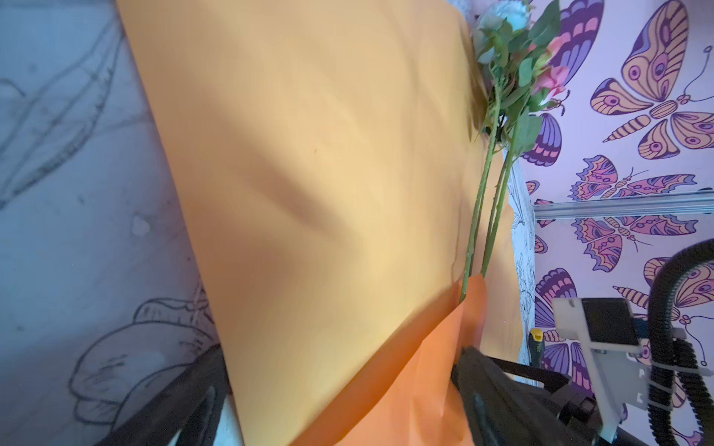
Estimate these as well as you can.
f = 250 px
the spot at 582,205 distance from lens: 29.1 inches.
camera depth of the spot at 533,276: 27.0 inches.
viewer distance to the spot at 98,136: 3.1 inches.
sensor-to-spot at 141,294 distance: 3.3 inches.
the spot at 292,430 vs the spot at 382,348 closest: The spot at 292,430.
